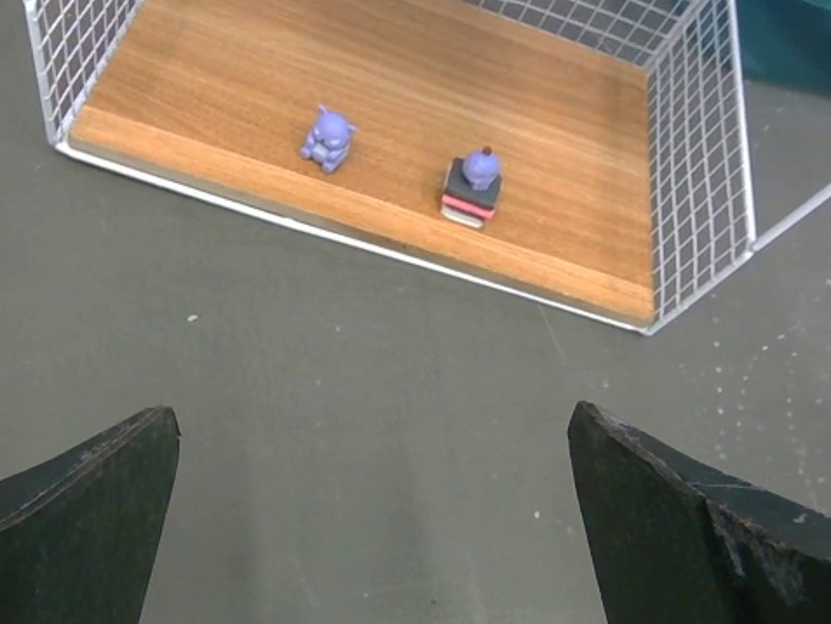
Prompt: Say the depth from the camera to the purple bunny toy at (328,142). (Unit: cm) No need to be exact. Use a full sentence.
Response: Looking through the camera, the purple bunny toy at (328,142) is about 31 cm away.

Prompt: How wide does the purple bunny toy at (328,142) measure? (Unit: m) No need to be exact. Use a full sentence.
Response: To fit around the purple bunny toy at (328,142), the fingers should spread 0.02 m.

